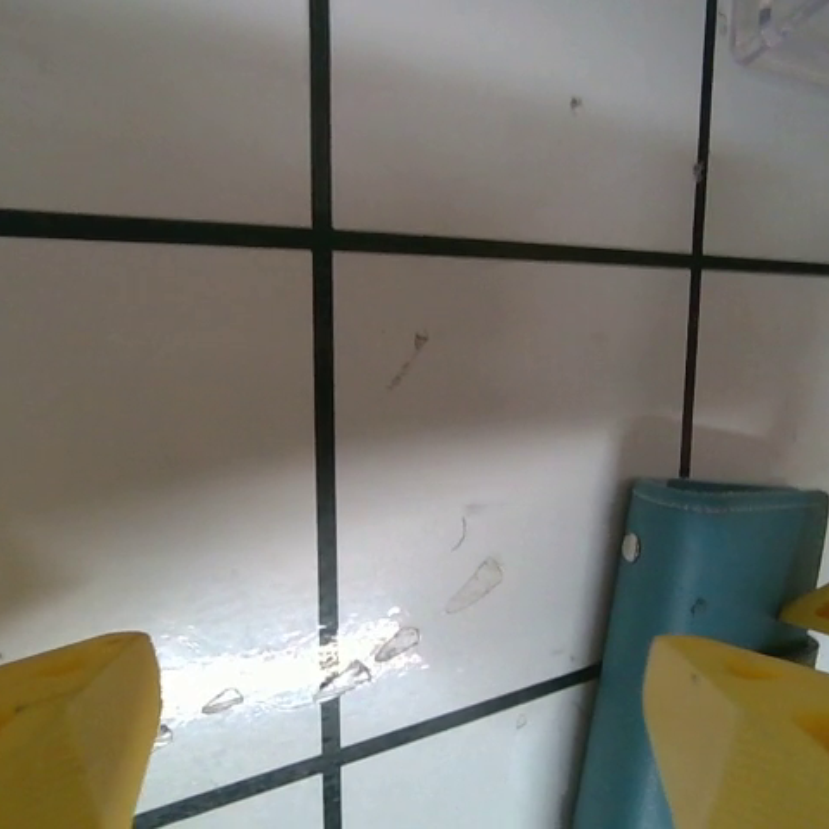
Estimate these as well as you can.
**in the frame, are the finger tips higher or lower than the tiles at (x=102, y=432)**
lower

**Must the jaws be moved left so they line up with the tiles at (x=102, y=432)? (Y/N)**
Y

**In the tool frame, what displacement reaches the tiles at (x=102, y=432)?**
47 mm left, 23 mm up, 26 mm forward

